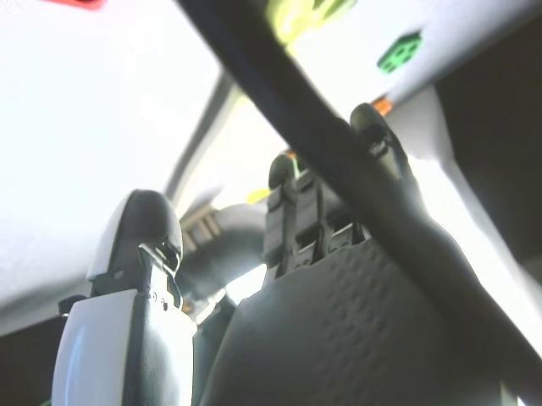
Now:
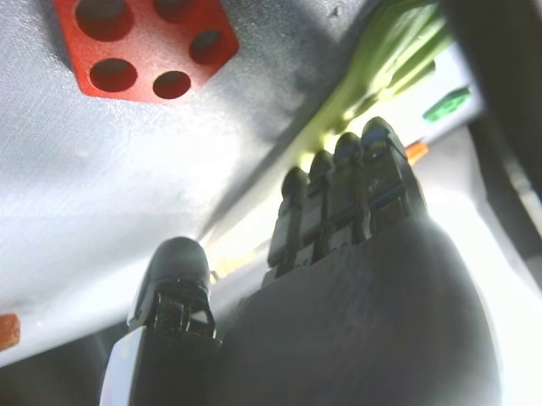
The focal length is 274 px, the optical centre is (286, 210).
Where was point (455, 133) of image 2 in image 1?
[421, 93]
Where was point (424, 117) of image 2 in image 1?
[378, 64]
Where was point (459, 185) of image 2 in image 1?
[426, 145]
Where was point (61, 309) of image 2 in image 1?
[32, 269]
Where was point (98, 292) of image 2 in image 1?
[68, 250]
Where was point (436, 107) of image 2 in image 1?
[388, 54]
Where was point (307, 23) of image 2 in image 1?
out of view
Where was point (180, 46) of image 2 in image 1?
out of view
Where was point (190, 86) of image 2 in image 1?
out of view
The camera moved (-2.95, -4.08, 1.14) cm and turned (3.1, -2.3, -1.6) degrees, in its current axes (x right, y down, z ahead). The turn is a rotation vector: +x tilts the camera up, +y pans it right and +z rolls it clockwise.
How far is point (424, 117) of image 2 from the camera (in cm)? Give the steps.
Same point in image 1: (378, 64)
Lens distortion: small
Without the rotation = (378, 64) rotated by (-3.1, 2.3, 1.6) degrees = (392, 83)
Parallax in y = 83 - 117 = -34 px
Pixels from centre = 83 - 210 = -127 px
Depth = (focal length × move down - pixels from centre × move ahead) / parallax = (274 × (-4.08) - (-127) × 1.14) / (-34) = (-1117.92 - (-144.78)) / (-34) = -973.14 / (-34) = 28.6 cm
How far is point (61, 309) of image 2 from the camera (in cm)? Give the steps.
Same point in image 1: (32, 269)
Lens distortion: small
Without the rotation = (32, 269) rotated by (-3.1, 2.3, 1.6) degrees = (47, 275)
Parallax in y = 275 - 309 = -34 px
Pixels from centre = 275 - 210 = 65 px
Depth = (focal length × move down - pixels from centre × move ahead) / parallax = (274 × (-4.08) - 65 × 1.14) / (-34) = (-1117.92 - 74.1) / (-34) = -1192.02 / (-34) = 35.1 cm
